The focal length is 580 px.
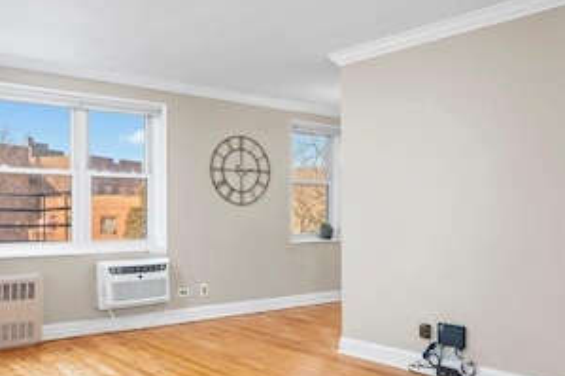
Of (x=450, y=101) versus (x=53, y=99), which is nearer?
(x=450, y=101)

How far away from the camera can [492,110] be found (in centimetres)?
368

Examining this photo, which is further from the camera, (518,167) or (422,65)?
(422,65)

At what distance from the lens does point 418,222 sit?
164 inches

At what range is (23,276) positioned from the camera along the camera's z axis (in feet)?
17.6

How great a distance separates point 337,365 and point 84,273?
9.05 ft

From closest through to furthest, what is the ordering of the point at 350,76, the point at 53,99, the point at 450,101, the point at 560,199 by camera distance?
the point at 560,199, the point at 450,101, the point at 350,76, the point at 53,99

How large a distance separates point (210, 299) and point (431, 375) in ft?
10.3

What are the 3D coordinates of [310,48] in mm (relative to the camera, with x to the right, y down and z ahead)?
(254, -1122, 4778)

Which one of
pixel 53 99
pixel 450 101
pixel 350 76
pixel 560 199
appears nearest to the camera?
pixel 560 199

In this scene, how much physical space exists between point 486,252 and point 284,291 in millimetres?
3754

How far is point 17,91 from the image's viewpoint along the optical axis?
18.4 feet

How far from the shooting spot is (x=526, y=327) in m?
3.39

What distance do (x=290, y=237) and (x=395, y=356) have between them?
309 cm

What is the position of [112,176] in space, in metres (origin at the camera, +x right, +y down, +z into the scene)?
(-1.67, -0.10, 6.14)

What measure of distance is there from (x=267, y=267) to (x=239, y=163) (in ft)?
4.18

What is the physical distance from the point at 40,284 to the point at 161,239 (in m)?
1.27

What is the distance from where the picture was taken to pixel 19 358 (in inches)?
194

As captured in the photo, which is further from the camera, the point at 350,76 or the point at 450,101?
the point at 350,76

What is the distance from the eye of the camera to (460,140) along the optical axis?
3886 millimetres

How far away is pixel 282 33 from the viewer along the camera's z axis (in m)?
4.42

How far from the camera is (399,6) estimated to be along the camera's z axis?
12.3 ft

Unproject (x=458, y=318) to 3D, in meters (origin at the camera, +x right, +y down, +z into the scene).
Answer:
(1.22, 0.90, 3.81)
